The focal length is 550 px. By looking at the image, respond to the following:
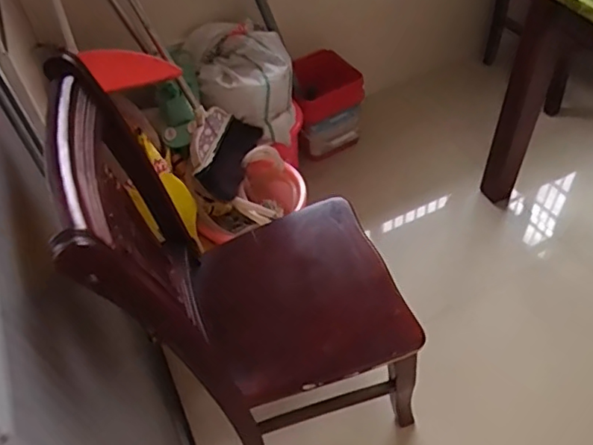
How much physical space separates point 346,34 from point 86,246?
5.851 ft

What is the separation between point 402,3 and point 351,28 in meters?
0.25

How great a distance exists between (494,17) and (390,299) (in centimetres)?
179.3

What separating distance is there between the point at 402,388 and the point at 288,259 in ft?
1.29

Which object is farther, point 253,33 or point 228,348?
point 253,33

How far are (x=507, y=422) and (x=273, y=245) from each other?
0.94 m

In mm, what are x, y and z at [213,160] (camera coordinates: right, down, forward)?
(-228, -169, 1518)

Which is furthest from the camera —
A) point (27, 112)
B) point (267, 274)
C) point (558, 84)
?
point (558, 84)

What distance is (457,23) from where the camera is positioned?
236.5 cm

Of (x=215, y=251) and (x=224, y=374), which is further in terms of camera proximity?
(x=215, y=251)

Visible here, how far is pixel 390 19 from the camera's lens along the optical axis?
2.24 meters

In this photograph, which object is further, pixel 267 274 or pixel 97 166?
pixel 267 274

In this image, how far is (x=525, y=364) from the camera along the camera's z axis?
5.544ft

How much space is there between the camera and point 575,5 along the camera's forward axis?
1239mm

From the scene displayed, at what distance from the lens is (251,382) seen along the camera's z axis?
3.535 feet

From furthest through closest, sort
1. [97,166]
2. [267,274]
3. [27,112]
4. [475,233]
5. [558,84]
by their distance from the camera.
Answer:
[558,84]
[475,233]
[267,274]
[27,112]
[97,166]

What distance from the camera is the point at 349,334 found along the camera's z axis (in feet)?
3.67

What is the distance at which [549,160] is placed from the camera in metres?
2.41

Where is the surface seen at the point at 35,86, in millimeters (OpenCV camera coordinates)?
(-541, -281, 1148)

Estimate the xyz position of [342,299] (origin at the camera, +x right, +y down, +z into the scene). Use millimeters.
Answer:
(99, 165, 1194)

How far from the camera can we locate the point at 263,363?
111.0cm

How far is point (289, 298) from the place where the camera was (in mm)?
1236

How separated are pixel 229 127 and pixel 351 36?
82.6cm
